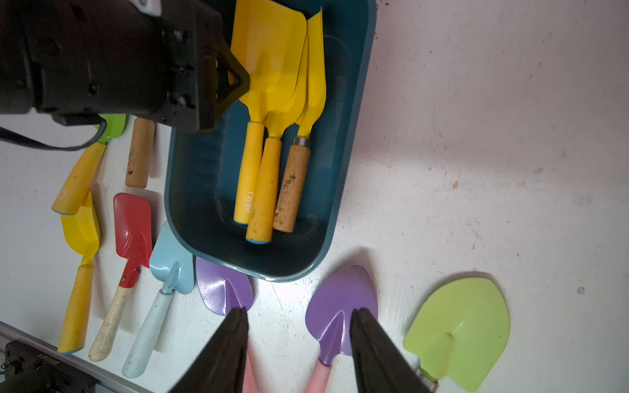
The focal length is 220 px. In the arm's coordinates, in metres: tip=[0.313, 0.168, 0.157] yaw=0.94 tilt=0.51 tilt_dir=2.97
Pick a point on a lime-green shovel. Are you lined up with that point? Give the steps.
Lime-green shovel: pixel (457, 336)
Going straight down, the gripper lands at: (338, 245)
Offset right in the image ≈ 0.116 m
Offset up in the image ≈ -0.075 m
Image right, in the arm's axes = (cos(yaw), sin(yaw)) = (cos(0.94), sin(0.94)) = (0.590, 0.808)
Image up, in the arm's axes = (-sin(yaw), cos(yaw)) = (-0.808, 0.590)
Move = offset right × image right + offset up × image up = 0.116 × (0.590, 0.808) + (-0.075) × (-0.808, 0.590) = (0.129, 0.049) m
New position = tip + move = (0.313, 0.168) + (0.129, 0.049) = (0.442, 0.217) m
Length of the move = √(0.129² + 0.049²) = 0.138 m
Lined up (within 0.02 m)? 0.138 ≥ 0.02, so no
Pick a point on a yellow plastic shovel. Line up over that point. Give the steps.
Yellow plastic shovel: pixel (287, 208)
Going straight down, the gripper lands at: (338, 245)
Offset right in the image ≈ -0.050 m
Offset up in the image ≈ 0.038 m
Image right, in the arm's axes = (cos(yaw), sin(yaw)) = (cos(0.94), sin(0.94)) = (0.590, 0.808)
Image up, in the arm's axes = (-sin(yaw), cos(yaw)) = (-0.808, 0.590)
Move = offset right × image right + offset up × image up = -0.050 × (0.590, 0.808) + 0.038 × (-0.808, 0.590) = (-0.060, -0.018) m
New position = tip + move = (0.313, 0.168) + (-0.060, -0.018) = (0.253, 0.150) m
Length of the move = √((-0.060)² + (-0.018)²) = 0.063 m
Lined up before moving (within 0.02 m)? 0.063 ≥ 0.02, so no
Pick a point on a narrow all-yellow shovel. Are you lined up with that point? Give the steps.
Narrow all-yellow shovel: pixel (82, 230)
Going straight down, the gripper lands at: (338, 245)
Offset right in the image ≈ -0.368 m
Offset up in the image ≈ -0.001 m
Image right, in the arm's axes = (cos(yaw), sin(yaw)) = (cos(0.94), sin(0.94)) = (0.590, 0.808)
Image up, in the arm's axes = (-sin(yaw), cos(yaw)) = (-0.808, 0.590)
Move = offset right × image right + offset up × image up = -0.368 × (0.590, 0.808) + (-0.001) × (-0.808, 0.590) = (-0.216, -0.298) m
New position = tip + move = (0.313, 0.168) + (-0.216, -0.298) = (0.097, -0.130) m
Length of the move = √((-0.216)² + (-0.298)²) = 0.368 m
Lined up (within 0.02 m)? 0.368 ≥ 0.02, so no
